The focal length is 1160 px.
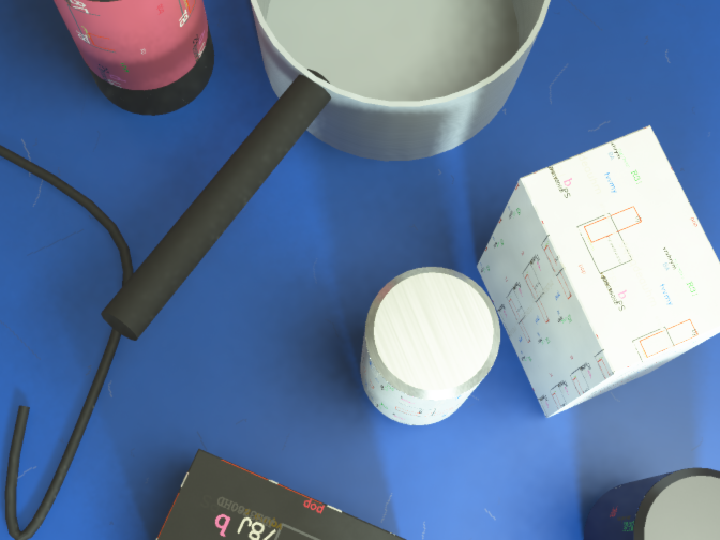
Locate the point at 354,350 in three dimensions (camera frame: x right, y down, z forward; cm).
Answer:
(-0.3, 4.7, 68.1)

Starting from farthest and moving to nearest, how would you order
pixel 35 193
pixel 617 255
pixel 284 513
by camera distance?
pixel 35 193 → pixel 284 513 → pixel 617 255

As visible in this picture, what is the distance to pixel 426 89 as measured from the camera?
716mm

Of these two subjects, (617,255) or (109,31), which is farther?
(109,31)

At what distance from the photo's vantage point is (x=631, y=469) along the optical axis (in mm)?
667

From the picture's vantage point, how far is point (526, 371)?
2.213ft

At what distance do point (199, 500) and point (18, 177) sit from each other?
0.24 metres

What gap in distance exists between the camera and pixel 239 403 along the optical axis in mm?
672

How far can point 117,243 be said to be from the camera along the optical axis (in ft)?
2.26

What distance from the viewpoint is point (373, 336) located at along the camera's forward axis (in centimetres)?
55.9

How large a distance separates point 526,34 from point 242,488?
31.6cm

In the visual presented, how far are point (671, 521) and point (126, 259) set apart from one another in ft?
1.12

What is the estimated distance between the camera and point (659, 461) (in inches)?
26.33

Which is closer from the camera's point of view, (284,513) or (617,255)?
(617,255)

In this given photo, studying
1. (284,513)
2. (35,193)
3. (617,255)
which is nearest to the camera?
(617,255)

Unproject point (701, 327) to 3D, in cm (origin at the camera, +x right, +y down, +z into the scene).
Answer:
(15.2, 2.6, 51.4)

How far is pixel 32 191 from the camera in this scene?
2.296 ft

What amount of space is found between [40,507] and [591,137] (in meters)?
0.39

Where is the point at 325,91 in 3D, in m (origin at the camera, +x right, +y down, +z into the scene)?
(-0.019, -0.095, 0.621)

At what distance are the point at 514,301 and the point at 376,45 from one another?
19.5cm

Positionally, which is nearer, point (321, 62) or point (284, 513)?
point (284, 513)

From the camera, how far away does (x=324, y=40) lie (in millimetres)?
723

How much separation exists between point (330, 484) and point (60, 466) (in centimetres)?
15.2
